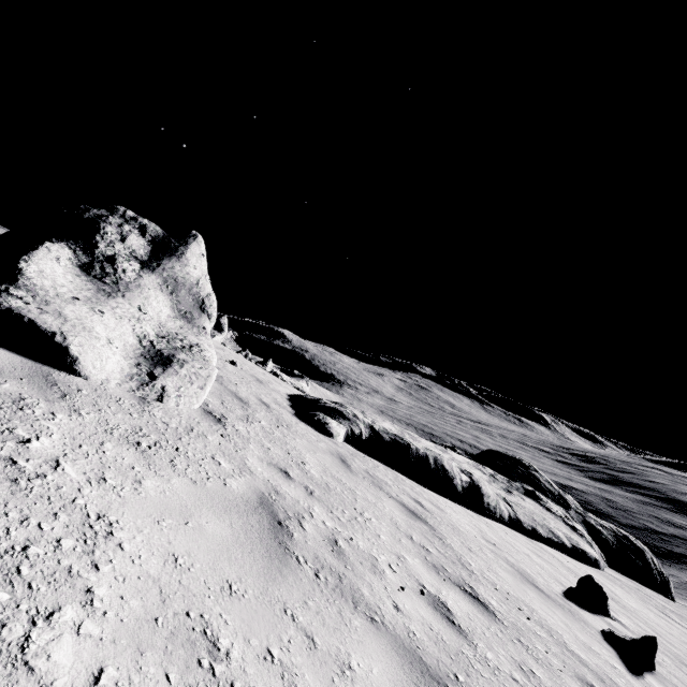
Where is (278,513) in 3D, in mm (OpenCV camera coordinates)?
(-653, 1711, 3455)

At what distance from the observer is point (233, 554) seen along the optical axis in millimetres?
2484

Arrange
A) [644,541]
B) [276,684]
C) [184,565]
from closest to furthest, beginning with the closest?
[276,684] → [184,565] → [644,541]

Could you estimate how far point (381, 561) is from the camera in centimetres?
376

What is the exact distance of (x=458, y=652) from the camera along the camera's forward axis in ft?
9.73

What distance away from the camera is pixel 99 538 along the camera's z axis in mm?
1952

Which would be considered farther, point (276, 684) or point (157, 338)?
point (157, 338)

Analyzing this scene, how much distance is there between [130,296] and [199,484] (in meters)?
3.56

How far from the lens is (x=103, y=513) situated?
214 centimetres

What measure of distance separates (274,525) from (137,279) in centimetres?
458

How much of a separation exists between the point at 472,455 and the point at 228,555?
80.0ft

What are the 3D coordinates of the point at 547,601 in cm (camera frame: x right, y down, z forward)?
(350, 442, 588)

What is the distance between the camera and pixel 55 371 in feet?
11.8

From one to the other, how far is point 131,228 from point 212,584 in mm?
5906

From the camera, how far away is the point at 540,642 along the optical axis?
13.5ft

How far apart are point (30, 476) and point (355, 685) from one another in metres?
2.31

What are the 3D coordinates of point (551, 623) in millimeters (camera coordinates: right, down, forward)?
(3000, 4039, 4961)

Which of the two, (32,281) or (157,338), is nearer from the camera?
(32,281)

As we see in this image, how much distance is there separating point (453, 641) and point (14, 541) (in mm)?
3400

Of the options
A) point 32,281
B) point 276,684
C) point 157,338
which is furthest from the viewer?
point 157,338

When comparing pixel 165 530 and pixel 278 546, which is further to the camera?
pixel 278 546

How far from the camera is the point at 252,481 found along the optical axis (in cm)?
381

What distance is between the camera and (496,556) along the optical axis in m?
6.87
